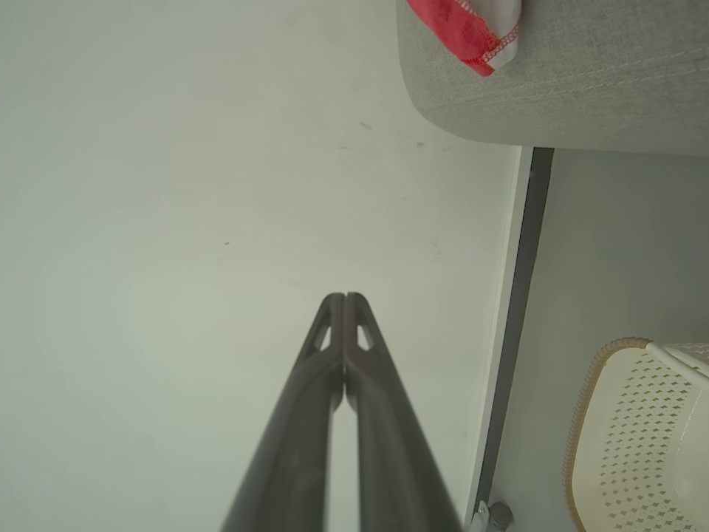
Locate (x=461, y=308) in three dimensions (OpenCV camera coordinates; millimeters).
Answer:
(227, 85, 761)

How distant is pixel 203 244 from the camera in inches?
25.18

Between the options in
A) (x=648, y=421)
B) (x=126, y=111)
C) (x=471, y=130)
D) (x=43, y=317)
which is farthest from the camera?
(x=43, y=317)

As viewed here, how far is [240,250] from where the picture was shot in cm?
65.3

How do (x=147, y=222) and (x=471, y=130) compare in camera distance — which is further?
(x=147, y=222)

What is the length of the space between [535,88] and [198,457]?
92.4 centimetres

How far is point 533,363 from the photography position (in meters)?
0.77

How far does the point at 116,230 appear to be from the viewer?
610 mm

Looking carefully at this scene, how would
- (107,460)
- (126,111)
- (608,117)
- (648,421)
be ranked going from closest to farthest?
(608,117) → (648,421) → (126,111) → (107,460)

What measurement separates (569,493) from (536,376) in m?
0.32

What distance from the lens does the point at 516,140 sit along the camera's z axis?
35.6 cm

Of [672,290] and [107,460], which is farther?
[107,460]

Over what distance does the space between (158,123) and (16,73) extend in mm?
193

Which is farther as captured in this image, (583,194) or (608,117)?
(583,194)

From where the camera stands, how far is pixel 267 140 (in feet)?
1.95

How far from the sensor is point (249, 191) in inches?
24.36

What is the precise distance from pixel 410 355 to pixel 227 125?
558 mm

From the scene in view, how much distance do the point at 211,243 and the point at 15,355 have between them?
432mm

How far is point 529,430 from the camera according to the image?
0.80 m

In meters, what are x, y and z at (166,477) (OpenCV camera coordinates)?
(-0.437, 0.490, 0.817)

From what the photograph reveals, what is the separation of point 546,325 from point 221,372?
666 millimetres

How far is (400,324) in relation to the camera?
2.475 ft

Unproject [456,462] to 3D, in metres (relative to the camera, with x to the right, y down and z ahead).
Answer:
(0.276, 0.524, 0.945)
